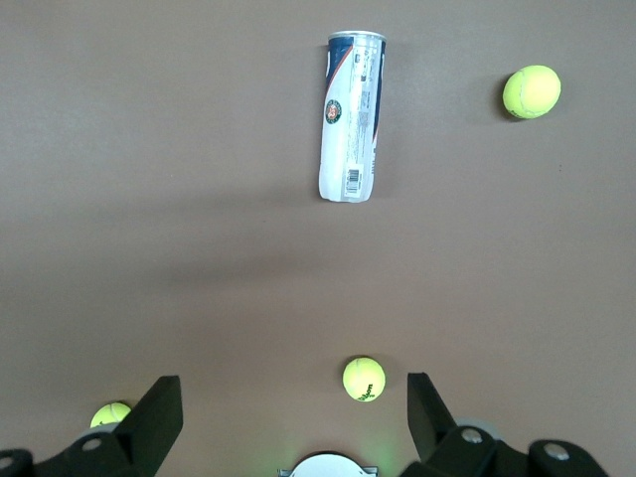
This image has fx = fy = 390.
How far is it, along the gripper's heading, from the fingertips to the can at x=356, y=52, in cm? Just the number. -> 33.6
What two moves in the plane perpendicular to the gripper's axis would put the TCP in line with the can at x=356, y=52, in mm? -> 58 to the right / 253 up
